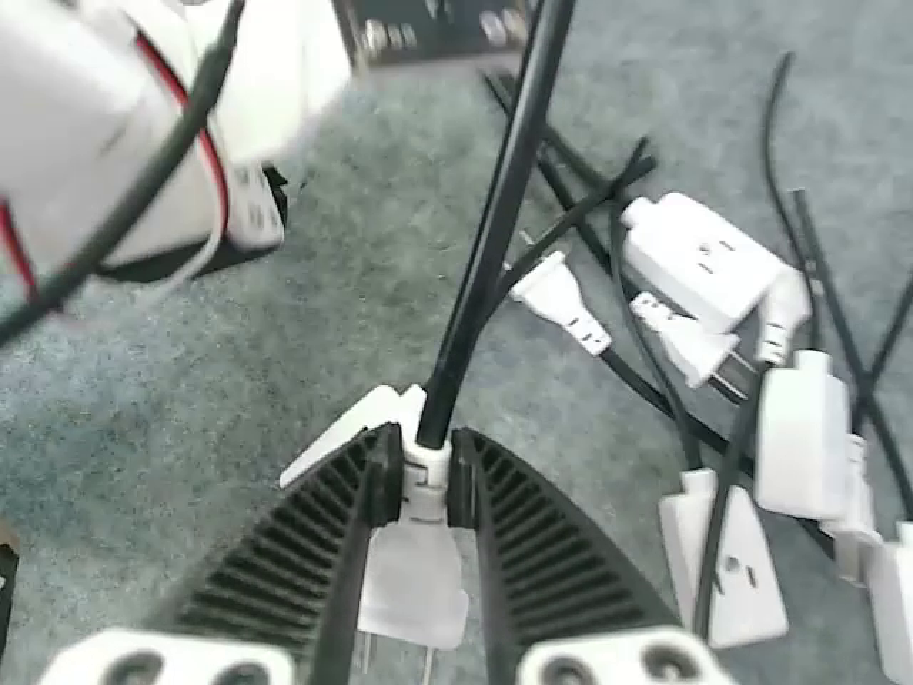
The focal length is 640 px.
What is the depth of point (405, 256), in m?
0.25
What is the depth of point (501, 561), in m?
0.10
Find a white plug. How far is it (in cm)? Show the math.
Pixel: (803, 417)
Edges: (800, 516), (807, 349)
Apparent span = sqrt((807 - 800)**2 + (516 - 349)**2) = 167 px
Real span ~ 5.8 cm
Distance = focal length * real span / apparent span = 640 * 5.8 / 167 = 22.2 cm
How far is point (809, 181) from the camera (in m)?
0.27
